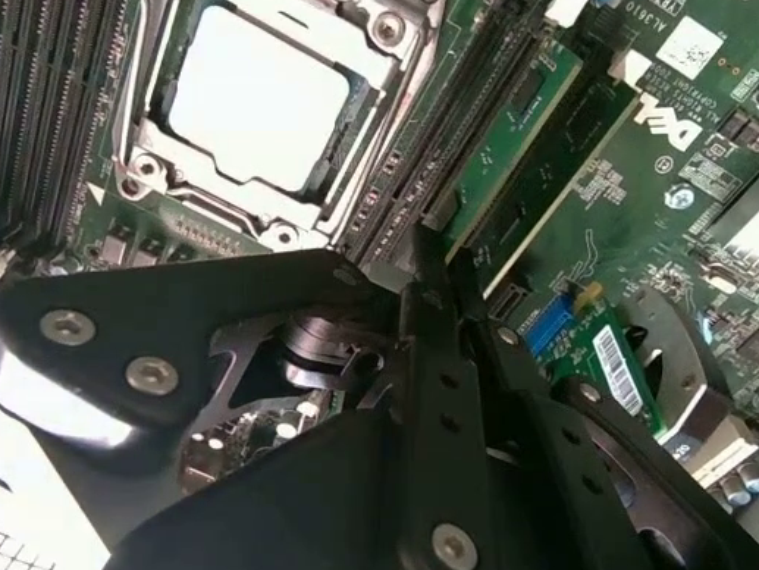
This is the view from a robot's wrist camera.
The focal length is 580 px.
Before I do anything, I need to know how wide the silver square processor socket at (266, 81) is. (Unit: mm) 44 mm.
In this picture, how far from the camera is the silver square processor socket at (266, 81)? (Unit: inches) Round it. 6 in.
